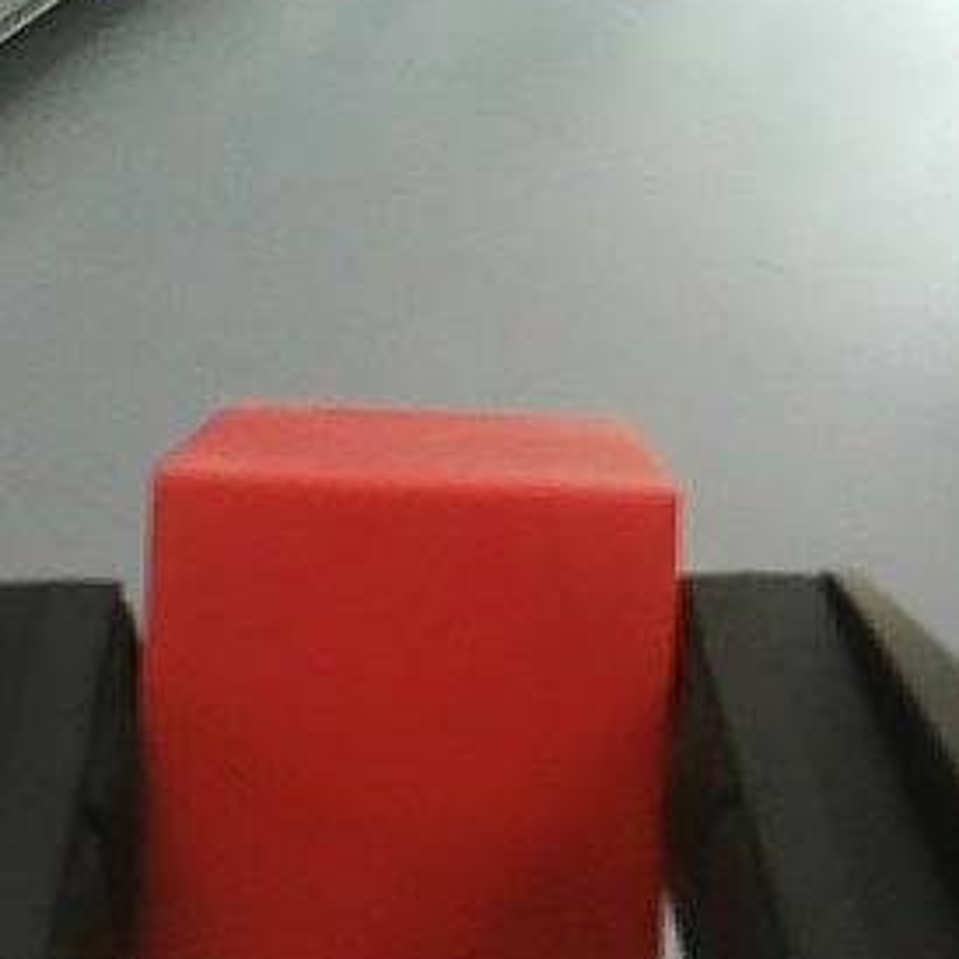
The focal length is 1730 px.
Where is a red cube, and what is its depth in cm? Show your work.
Pixel: (411, 617)
Edge pixels: (140, 694), (668, 719)
Size in the image = √((668 - 140)² + (719 - 694)²) = 529 px
Actual size ≈ 3.3 cm
Distance = focal length · actual size / size in the image = 1730 · 3.3 / 529 = 10.8 cm
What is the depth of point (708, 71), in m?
2.472
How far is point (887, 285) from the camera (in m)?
2.031
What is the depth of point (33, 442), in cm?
173.2
